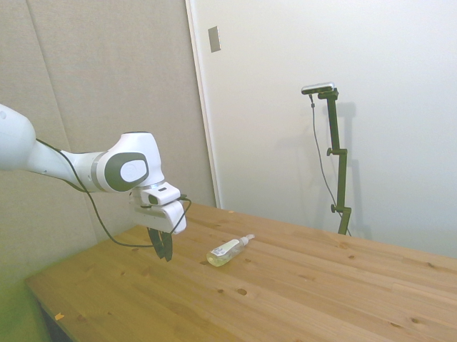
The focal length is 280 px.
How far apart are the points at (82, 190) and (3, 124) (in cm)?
27.3
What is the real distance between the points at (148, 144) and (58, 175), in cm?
20.1
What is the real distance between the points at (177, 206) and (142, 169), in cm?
12.2
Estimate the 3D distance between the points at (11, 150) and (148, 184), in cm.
29.3
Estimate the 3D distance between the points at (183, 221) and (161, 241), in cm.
10.7
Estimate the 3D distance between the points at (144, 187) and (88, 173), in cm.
12.8
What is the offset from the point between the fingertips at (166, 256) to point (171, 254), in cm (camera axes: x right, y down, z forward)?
1.6, -0.9, -0.9
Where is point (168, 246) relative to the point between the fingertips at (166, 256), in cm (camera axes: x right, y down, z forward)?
1.2, -3.5, -2.1
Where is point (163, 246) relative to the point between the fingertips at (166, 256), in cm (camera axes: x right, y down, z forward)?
0.1, -3.5, -2.9
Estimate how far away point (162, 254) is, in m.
0.78
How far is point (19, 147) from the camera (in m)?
0.44
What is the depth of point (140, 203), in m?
0.70
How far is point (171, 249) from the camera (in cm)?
76.1
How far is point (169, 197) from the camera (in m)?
0.67
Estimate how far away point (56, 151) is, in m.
0.60
